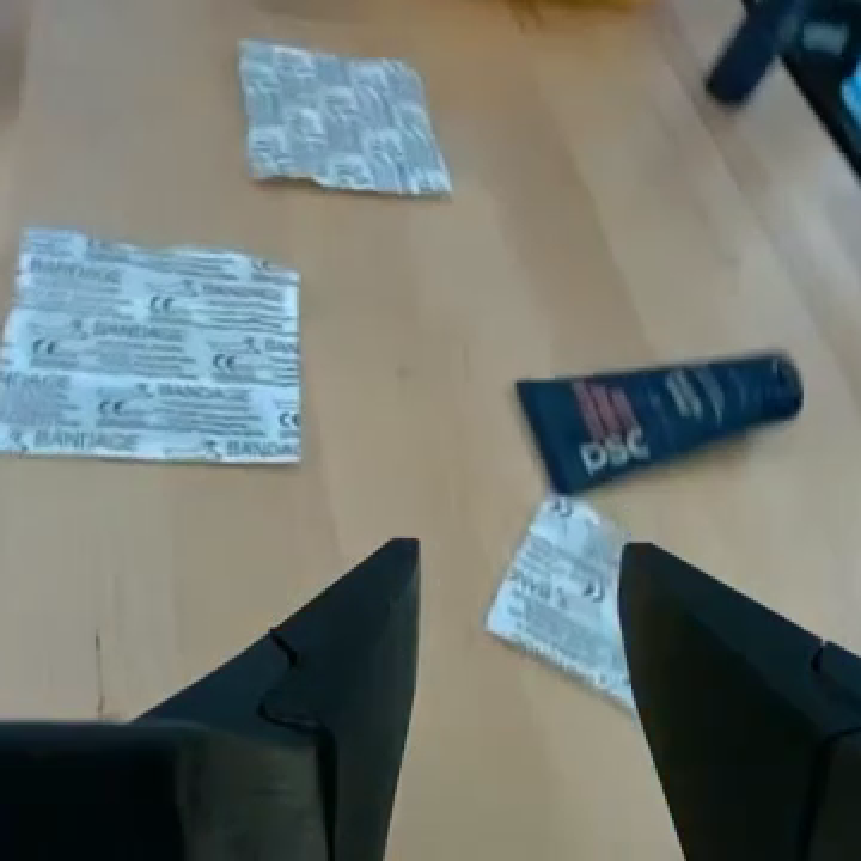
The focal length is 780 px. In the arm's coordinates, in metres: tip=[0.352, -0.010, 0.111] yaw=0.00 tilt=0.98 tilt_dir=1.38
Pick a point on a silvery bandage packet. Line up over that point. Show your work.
Silvery bandage packet: pixel (340, 132)
Spot straight below the gripper: (365, 758)
Offset right in the picture ≈ -0.028 m
Offset up in the picture ≈ 0.249 m
Picture right, in the arm's axes = (cos(yaw), sin(yaw)) = (cos(0.00), sin(0.00)) = (1.000, 0.000)
Picture up, in the arm's axes = (-sin(yaw), cos(yaw)) = (0.000, 1.000)
Move = offset right × picture right + offset up × picture up = -0.028 × (1.000, 0.000) + 0.249 × (0.000, 1.000) = (-0.028, 0.249) m
New position = tip + move = (0.352, -0.010) + (-0.028, 0.249) = (0.324, 0.239) m
Length of the move = √((-0.028)² + 0.249²) = 0.251 m
Lined up before the move (within 0.02 m)? 0.251 ≥ 0.02, so no
